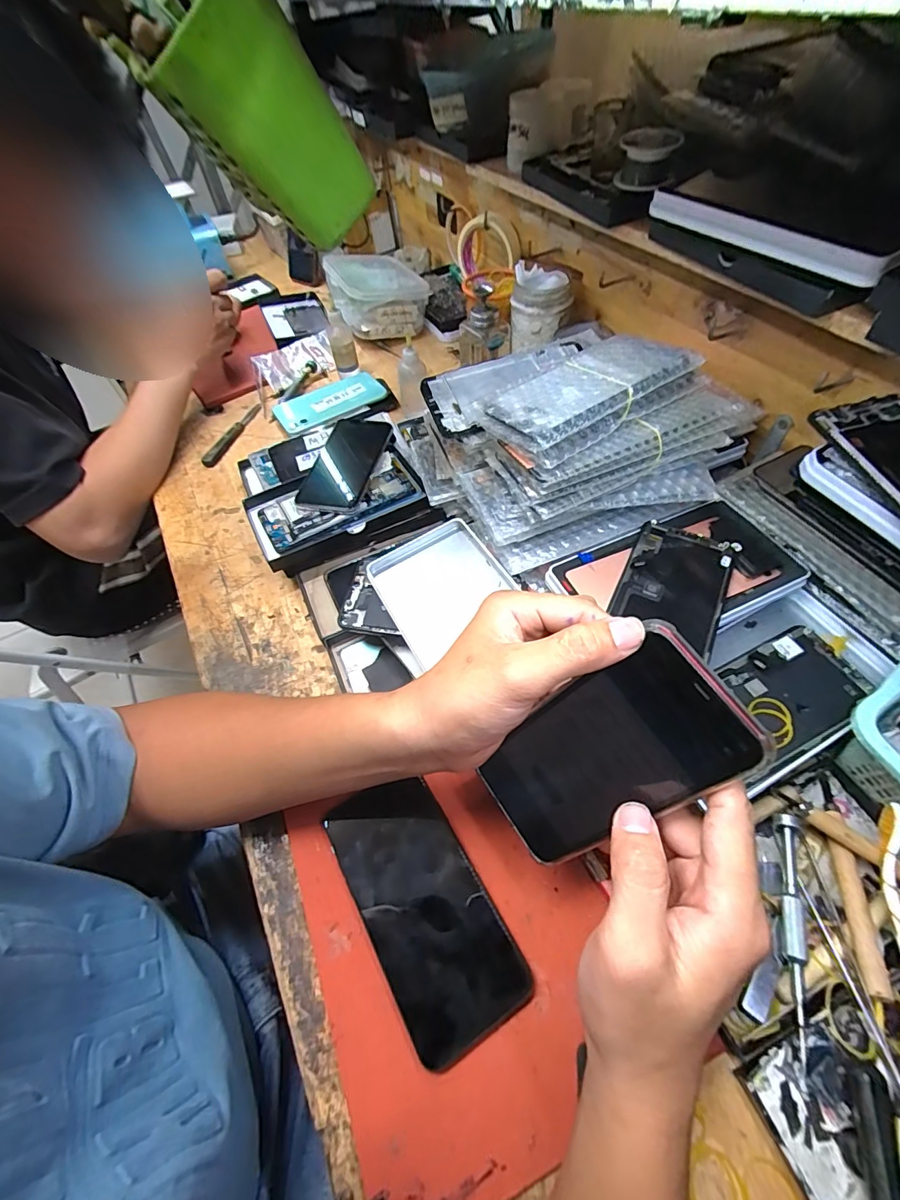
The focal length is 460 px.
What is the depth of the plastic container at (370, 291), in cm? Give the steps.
Edge pixels: (328, 291), (430, 291)
Physical size parallel to the image plane: about 16.7 cm
Apparent size = 430 - 328 = 102 px
Depth = focal length * physical size / apparent size = 460 * 16.7 / 102 = 75.3 cm
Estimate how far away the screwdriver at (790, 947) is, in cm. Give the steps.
Edge pixels: (789, 812), (801, 1078)
Physical size parallel to the image plane: about 15.8 cm
Apparent size = sqrt((801 - 789)^2 + (1078 - 812)^2) = 266 px
Depth = focal length * physical size / apparent size = 460 * 15.8 / 266 = 27.3 cm
